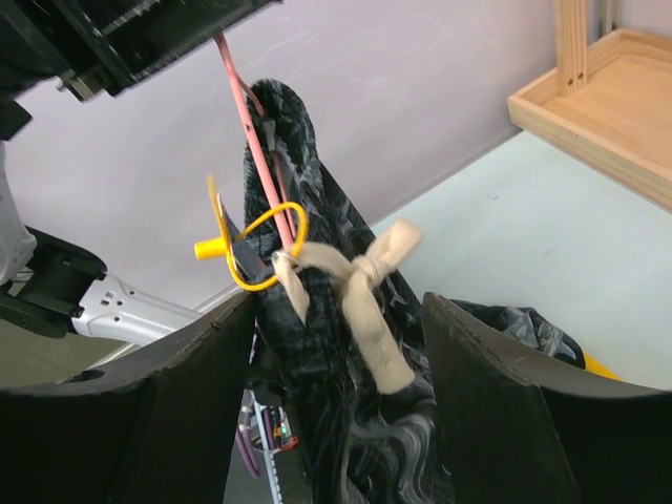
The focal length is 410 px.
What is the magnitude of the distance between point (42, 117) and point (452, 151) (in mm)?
666

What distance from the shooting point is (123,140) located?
0.589m

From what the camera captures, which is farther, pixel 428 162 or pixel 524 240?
pixel 428 162

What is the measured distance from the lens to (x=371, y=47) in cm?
63.0

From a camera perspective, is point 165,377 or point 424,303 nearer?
point 165,377

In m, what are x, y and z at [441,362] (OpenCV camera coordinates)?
(0.031, 0.033, 0.125)

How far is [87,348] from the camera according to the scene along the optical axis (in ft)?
2.894

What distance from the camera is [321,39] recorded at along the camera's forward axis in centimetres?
59.9

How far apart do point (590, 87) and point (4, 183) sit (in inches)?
34.01

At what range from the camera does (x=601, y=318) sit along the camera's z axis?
0.487 meters

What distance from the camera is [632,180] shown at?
0.558m

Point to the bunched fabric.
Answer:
(336, 421)

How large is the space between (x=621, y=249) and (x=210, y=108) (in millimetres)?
599

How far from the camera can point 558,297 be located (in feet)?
1.725

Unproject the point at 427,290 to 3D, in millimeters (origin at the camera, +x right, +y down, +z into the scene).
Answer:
(131, 54, 620)

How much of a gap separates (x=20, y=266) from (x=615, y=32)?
96.0 cm

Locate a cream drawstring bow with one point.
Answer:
[362, 285]

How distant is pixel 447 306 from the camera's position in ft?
0.413

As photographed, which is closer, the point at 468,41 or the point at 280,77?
the point at 280,77
